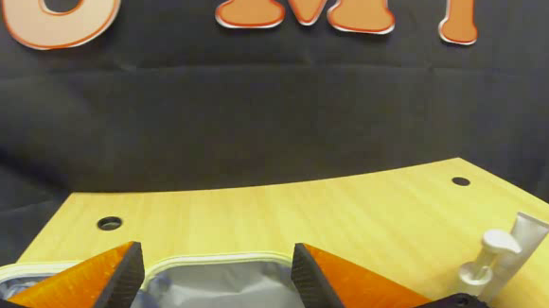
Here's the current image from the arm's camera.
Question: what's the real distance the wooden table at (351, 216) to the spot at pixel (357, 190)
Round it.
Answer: 12 cm.

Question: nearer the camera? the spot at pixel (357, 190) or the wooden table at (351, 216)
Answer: The wooden table at (351, 216).

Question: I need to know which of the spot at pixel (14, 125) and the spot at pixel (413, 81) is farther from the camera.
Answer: The spot at pixel (413, 81).

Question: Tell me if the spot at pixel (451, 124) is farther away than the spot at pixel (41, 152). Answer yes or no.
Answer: Yes.

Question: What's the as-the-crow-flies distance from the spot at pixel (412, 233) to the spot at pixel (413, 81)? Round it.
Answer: 40 cm.

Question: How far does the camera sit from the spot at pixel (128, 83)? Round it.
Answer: 50 cm.

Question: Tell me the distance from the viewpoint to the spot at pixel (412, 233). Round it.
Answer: 53 cm.

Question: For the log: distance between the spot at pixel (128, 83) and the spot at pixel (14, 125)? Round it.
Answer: 29 cm.

